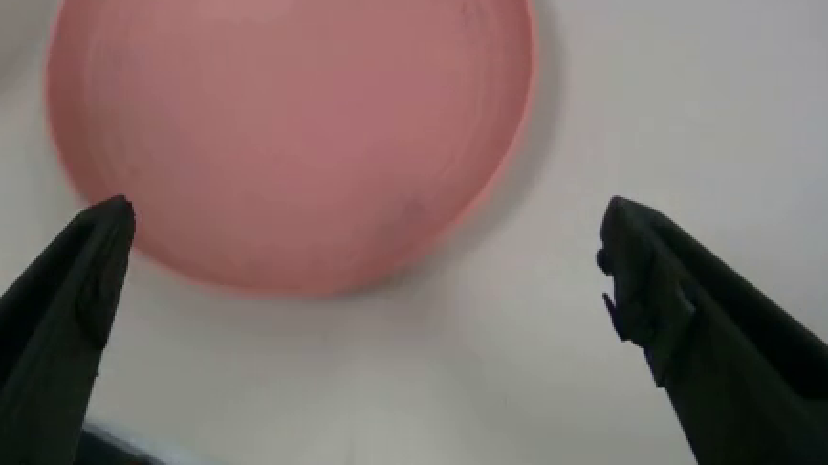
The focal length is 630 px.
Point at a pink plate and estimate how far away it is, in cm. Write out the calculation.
Position in the image: (291, 56)
Endpoints: (46, 90), (532, 90)
Size in the image = 532 - 46 = 486 px
Real size ≈ 16.6 cm
Depth = focal length × real size / size in the image = 630 × 16.6 / 486 = 21.5 cm
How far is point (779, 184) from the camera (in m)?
0.200
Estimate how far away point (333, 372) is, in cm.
20.3
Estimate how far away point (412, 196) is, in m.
0.213
